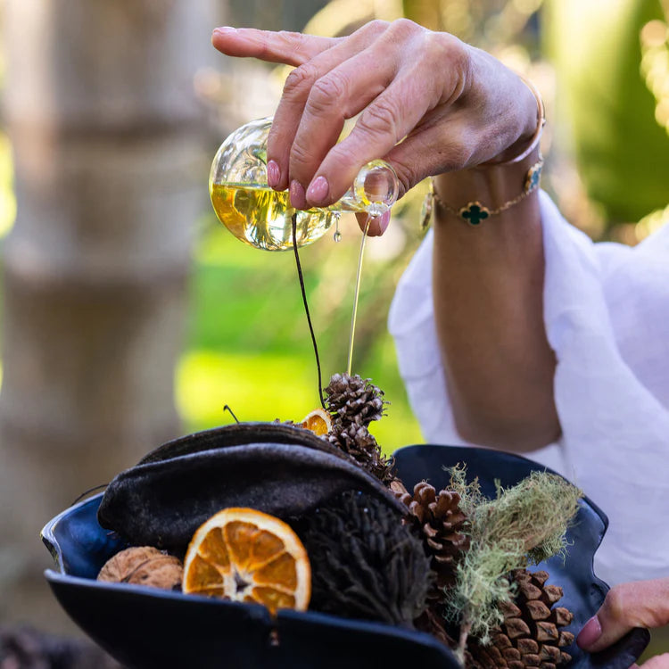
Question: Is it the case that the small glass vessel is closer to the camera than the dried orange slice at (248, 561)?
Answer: no

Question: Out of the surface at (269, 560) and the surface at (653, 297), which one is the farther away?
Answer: the surface at (653, 297)

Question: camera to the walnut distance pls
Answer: 61.0 cm

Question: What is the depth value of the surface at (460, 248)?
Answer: 95.4 cm

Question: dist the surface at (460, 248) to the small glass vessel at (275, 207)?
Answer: 25.2 cm

